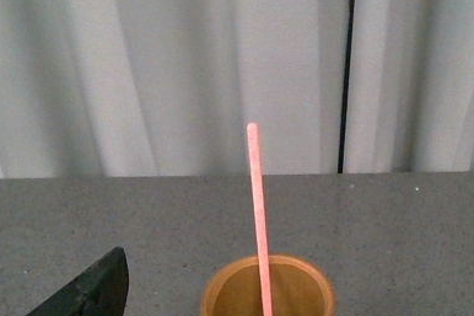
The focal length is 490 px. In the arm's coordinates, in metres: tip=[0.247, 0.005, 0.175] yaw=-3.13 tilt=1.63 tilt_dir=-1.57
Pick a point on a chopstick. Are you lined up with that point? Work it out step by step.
Chopstick: pixel (260, 234)
Going straight down, the gripper lands: below the picture
Offset right in the picture ≈ -0.023 m
Offset up in the picture ≈ 0.176 m
Picture right, in the arm's axes = (cos(yaw), sin(yaw)) = (cos(-3.13), sin(-3.13)) = (-1.000, -0.012)
Picture up, in the arm's axes = (-sin(yaw), cos(yaw)) = (0.012, -1.000)
Move = offset right × picture right + offset up × picture up = -0.023 × (-1.000, -0.012) + 0.176 × (0.012, -1.000) = (0.025, -0.176) m
Target = tip + move = (0.247, 0.005) + (0.025, -0.176) = (0.272, -0.171) m
Length of the move = √(0.025² + (-0.176)²) = 0.178 m
Lined up (within 0.02 m)? 0.178 ≥ 0.02, so no
